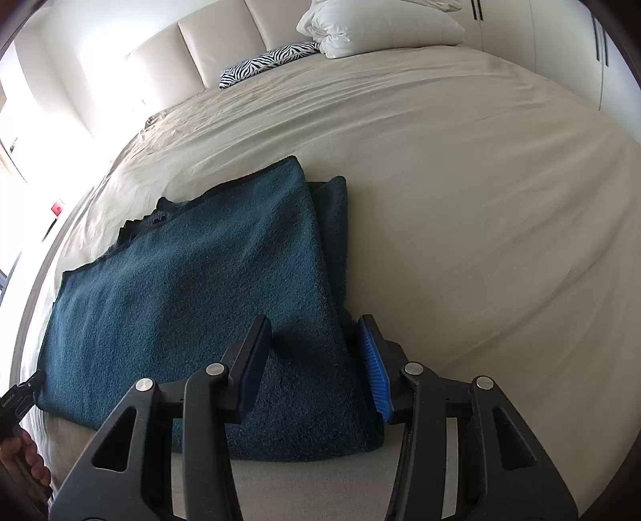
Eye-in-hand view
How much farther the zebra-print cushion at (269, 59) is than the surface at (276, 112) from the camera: 58.2 cm.
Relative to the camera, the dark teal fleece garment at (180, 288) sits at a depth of 18.1 cm.
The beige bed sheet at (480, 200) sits 17.5 cm from the camera.
